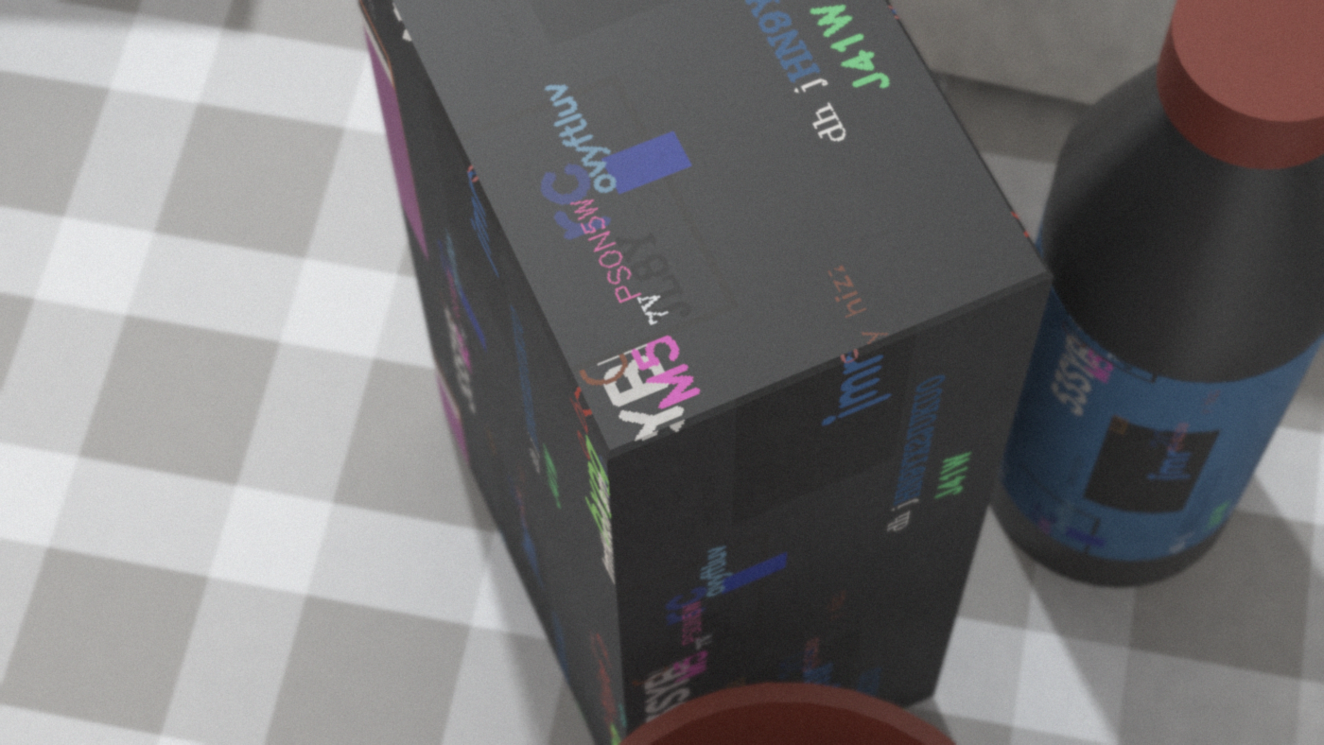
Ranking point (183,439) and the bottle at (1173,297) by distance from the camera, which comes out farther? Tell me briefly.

That's point (183,439).

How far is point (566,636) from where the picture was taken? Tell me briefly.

Somewhere near 0.432 m.

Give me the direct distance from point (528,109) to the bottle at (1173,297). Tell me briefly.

Around 0.113 m.

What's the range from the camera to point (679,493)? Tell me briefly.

0.322 m from the camera.

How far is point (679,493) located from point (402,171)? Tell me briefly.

That's roughly 0.099 m.

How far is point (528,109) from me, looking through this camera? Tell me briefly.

Its depth is about 0.324 m.

